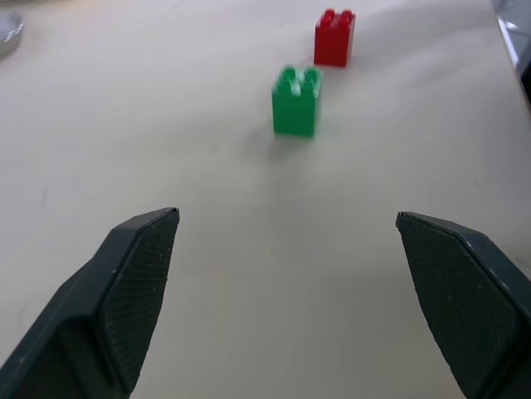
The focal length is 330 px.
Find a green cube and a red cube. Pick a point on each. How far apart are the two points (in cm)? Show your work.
Green cube: at (297, 87), depth ≈ 23.5 cm
Red cube: at (334, 28), depth ≈ 29.0 cm
Difference in the image plane ≈ 8.2 cm
Depth difference = 29.0 − 23.5 = 5.5 cm
Distance = √(difference in the image plane² + depth difference²) = √(8.2² + 5.5²) = 9.9 cm
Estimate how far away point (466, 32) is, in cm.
33.4
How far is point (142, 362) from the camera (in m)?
0.073
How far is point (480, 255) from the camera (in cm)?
6.8
